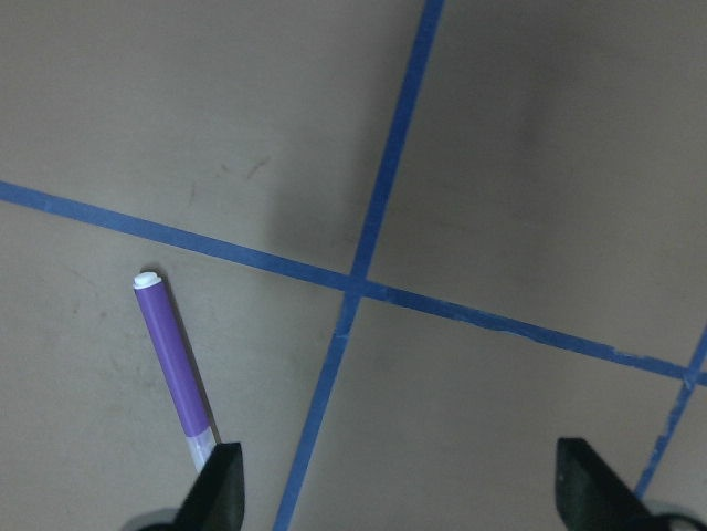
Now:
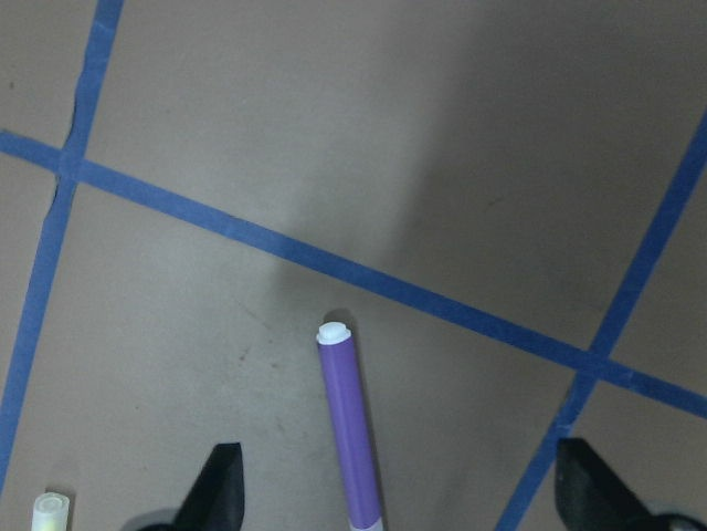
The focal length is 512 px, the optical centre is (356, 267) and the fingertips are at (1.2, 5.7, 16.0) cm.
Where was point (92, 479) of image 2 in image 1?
out of view
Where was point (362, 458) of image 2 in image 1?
[184, 379]
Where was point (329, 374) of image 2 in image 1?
[147, 312]
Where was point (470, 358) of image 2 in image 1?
[261, 291]
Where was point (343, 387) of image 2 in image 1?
[158, 322]
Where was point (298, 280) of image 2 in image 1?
[113, 242]
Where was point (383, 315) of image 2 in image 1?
[187, 264]
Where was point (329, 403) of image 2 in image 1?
[151, 336]
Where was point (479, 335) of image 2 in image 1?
[265, 272]
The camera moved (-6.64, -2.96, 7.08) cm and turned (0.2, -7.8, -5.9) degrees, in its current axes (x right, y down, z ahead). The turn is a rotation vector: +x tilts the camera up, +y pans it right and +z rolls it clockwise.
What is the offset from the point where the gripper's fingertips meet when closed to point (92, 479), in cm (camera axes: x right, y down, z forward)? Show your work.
Match in image 1: out of view, so can't triangulate
Depth by eye ≈ 24.8 cm
Right of the camera = (x - centre x) · depth / focal length = (92 - 356) · 24.8 / 512 = -12.8 cm
Down from the camera = (y - centre y) · depth / focal length = (479 - 267) · 24.8 / 512 = 10.3 cm
Offset = (right, down, depth) - fingertips = (-12.8, 10.3, 24.8) - (1.2, 5.7, 16.0) = (-14.0, 4.6, 8.8) cm
Between the fingers? no
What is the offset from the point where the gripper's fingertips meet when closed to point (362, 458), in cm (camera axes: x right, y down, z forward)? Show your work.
Match in image 1: (184, 379)
Lens distortion: small
Without the rotation = (184, 379) rotated by (-0.2, 7.8, 5.9) degrees = (248, 363)
Parallax in x = 248 - 362 = -114 px
Pixels from centre = 248 - 356 = -108 px
Depth = (focal length · move right - pixels from centre · move ahead) / parallax = (512 · (-6.64) - (-108) · 7.08) / (-114) = (-3399.68 - (-764.64)) / (-114) = -2635.04 / (-114) = 23.1 cm
Right of the camera = (x - centre x) · depth / focal length = (362 - 356) · 23.1 / 512 = 0.3 cm
Down from the camera = (y - centre y) · depth / focal length = (458 - 267) · 23.1 / 512 = 8.6 cm
Offset = (right, down, depth) - fingertips = (0.3, 8.6, 23.1) - (1.2, 5.7, 16.0) = (-0.9, 2.9, 7.1) cm
Between the fingers? no
